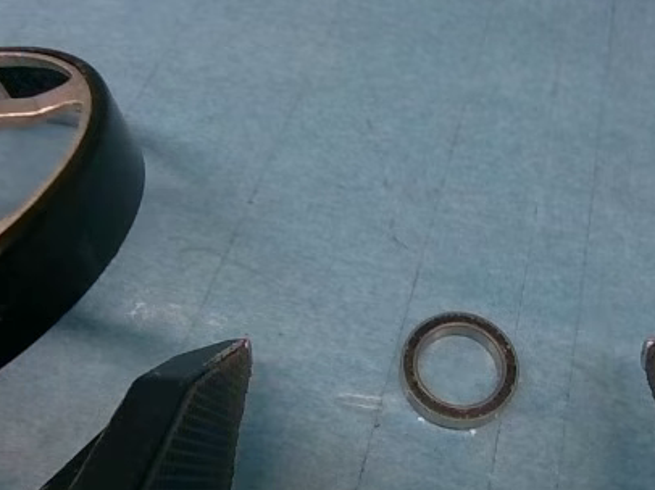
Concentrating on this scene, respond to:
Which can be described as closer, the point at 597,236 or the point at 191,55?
the point at 597,236

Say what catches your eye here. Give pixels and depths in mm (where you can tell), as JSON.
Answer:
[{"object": "small metal ring", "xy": [458, 371]}, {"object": "worktop", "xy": [594, 86], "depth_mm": 173}]

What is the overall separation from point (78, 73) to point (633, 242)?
0.124m

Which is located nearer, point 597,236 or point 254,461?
point 254,461

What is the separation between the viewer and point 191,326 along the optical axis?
0.434 feet

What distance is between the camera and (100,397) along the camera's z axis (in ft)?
0.400

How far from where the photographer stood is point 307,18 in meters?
0.198

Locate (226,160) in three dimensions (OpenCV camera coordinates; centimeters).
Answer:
(-2.5, -2.1, 16.1)

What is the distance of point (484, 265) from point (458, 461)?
0.044 m

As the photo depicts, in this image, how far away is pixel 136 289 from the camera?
0.137 m

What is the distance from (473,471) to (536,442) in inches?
0.51

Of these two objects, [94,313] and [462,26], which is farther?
[462,26]

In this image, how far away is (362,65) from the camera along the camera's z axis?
0.181 m

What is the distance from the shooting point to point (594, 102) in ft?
0.557

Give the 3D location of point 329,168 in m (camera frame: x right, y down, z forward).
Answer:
(0.001, -0.018, 0.157)

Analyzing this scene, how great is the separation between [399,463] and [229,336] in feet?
0.140

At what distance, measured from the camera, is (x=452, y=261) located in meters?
0.139

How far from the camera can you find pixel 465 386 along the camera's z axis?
0.120m
